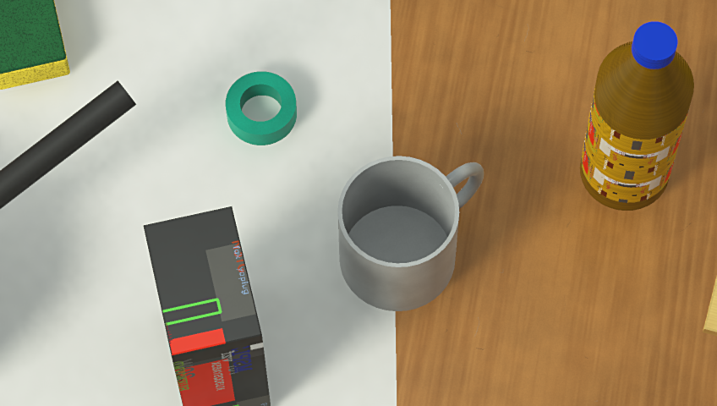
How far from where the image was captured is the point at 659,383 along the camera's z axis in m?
1.680

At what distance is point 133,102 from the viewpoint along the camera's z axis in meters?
1.644

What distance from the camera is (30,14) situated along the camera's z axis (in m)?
1.771

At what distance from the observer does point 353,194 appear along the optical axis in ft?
5.490

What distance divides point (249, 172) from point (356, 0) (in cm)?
17.0

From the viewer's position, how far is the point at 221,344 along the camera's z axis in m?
1.531

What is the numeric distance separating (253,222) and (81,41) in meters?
0.207

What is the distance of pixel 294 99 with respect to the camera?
175.5 centimetres

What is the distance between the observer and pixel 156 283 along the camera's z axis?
5.078 feet

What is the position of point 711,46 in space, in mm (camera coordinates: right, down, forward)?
(276, -123, 1794)

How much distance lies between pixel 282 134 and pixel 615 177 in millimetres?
258

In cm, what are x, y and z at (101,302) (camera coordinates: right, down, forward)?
(-19.1, 7.4, 170.8)

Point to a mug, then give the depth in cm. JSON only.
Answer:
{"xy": [402, 230], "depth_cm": 172.6}

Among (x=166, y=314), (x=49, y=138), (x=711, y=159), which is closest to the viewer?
(x=166, y=314)

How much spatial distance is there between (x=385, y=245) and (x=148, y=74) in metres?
0.236

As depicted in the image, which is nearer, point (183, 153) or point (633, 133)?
point (633, 133)

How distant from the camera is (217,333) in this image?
1.533 m
